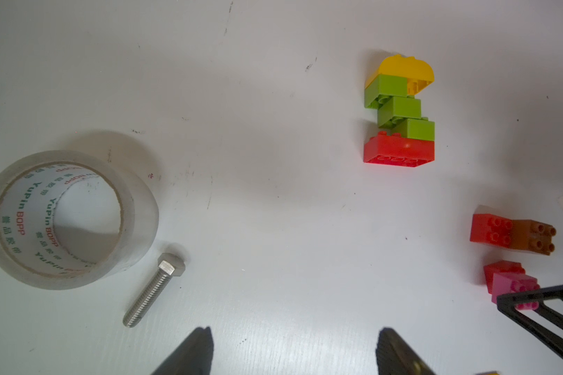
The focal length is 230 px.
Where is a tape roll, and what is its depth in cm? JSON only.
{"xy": [25, 192], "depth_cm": 17.5}
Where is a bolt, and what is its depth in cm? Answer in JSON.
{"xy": [171, 264], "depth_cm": 20.2}
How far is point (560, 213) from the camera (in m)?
0.305
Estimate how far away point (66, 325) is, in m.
0.203
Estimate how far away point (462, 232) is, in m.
0.278
